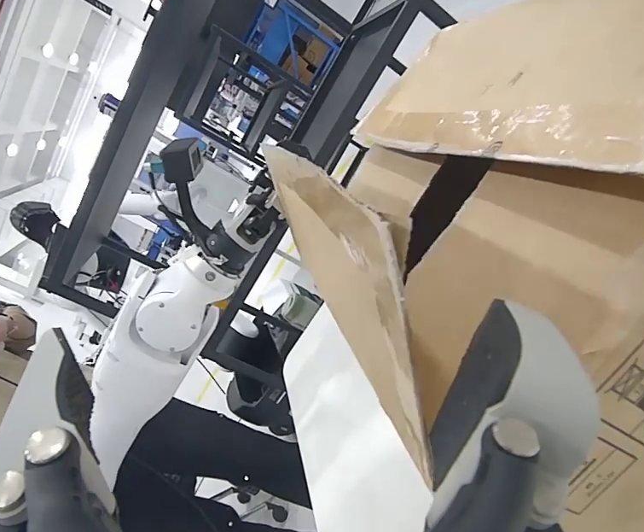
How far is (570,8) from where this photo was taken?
0.20 metres

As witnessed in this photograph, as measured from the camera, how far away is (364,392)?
49.7 cm

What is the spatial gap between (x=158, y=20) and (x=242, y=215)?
0.45 metres

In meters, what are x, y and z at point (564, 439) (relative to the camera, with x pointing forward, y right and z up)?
(0.078, 0.045, -0.033)

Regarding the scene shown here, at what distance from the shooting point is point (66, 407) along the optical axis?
0.273 ft

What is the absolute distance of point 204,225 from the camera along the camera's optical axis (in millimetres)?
460

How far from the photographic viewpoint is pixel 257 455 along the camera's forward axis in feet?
3.61

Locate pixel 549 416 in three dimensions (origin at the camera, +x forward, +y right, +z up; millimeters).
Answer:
(79, 43, -29)

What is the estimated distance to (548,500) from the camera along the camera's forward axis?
0.08 metres

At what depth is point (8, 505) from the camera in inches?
2.67

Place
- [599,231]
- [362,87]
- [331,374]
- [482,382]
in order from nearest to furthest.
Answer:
[482,382] < [599,231] < [331,374] < [362,87]

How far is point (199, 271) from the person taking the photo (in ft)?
1.47

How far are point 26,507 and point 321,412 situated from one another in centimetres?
51.9

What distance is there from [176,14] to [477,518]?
31.13 inches

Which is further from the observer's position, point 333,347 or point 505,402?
point 333,347

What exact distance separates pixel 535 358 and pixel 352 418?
1.455 feet

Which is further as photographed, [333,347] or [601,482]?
[333,347]

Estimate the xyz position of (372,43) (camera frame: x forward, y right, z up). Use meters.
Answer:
(0.815, 0.095, 0.425)

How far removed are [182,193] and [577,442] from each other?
16.34 inches

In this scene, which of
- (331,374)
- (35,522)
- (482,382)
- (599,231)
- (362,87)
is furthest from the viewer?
(362,87)

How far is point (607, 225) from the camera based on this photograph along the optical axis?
0.15 m

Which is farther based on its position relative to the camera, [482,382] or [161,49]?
[161,49]

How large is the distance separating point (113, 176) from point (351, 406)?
0.61 metres
